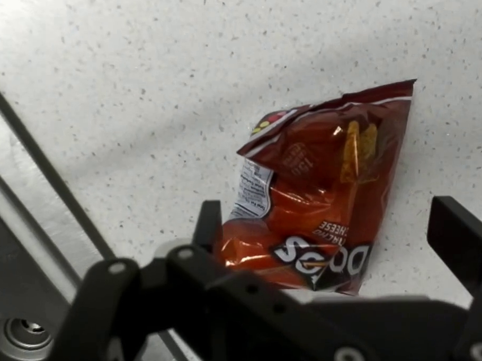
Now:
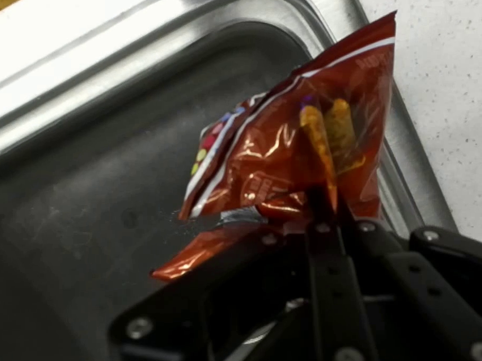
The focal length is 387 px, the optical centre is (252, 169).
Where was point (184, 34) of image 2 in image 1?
out of view
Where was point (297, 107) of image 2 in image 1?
moved
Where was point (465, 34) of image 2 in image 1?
[139, 107]
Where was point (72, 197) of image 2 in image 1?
out of view
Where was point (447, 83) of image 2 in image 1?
[124, 165]
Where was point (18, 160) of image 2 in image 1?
out of view
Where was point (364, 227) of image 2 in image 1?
on the gripper
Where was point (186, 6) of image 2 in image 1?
out of view
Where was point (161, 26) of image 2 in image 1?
out of view
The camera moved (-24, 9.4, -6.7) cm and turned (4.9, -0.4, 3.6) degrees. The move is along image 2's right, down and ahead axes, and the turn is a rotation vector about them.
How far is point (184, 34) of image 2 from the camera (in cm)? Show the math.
In image 1: out of view, so can't triangulate
Depth ≈ 28.7 cm
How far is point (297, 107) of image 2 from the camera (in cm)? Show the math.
In image 1: it moved, so can't triangulate
Depth ≈ 14.2 cm
